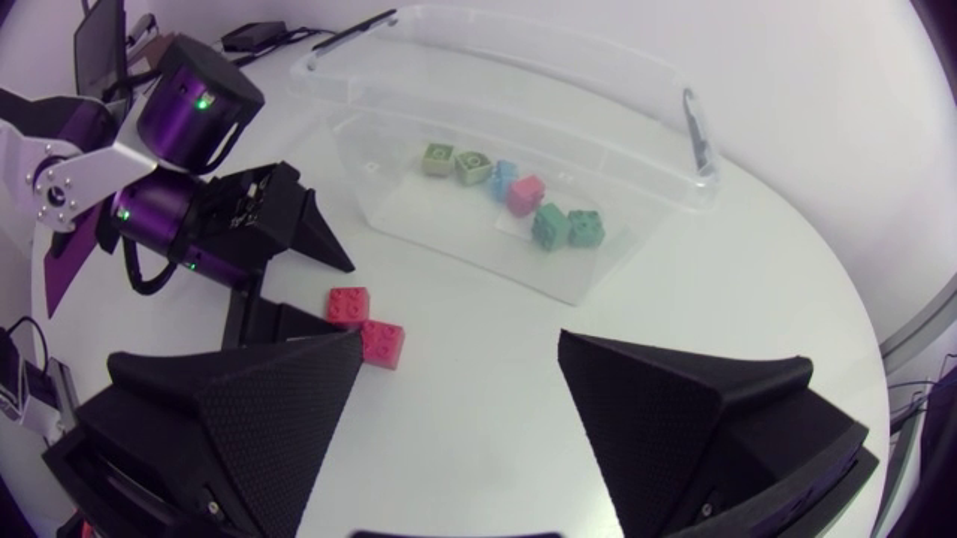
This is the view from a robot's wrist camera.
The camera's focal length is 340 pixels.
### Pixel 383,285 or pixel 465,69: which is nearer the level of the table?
pixel 383,285

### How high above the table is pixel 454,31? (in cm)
15.5

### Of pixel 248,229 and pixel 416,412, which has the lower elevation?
pixel 416,412

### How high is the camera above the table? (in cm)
26.2

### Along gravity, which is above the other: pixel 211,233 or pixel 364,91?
pixel 364,91

